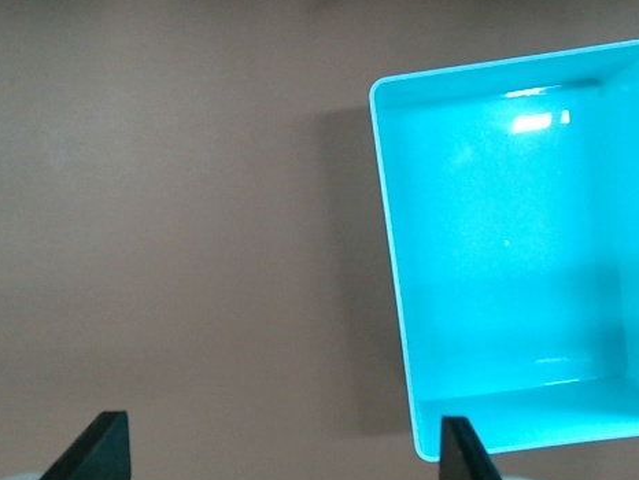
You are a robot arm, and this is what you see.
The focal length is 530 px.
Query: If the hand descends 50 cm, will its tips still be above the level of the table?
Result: no
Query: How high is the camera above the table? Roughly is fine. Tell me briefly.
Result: The lens's height over the table is 53 cm.
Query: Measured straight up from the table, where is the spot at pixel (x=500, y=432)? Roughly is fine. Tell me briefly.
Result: Relative to the table, the height of the spot at pixel (x=500, y=432) is 8 cm.
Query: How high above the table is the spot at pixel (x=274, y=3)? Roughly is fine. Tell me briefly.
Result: The spot at pixel (x=274, y=3) is 0 cm above the table.
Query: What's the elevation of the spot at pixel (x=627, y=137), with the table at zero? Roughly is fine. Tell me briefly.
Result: The spot at pixel (x=627, y=137) is 4 cm above the table.
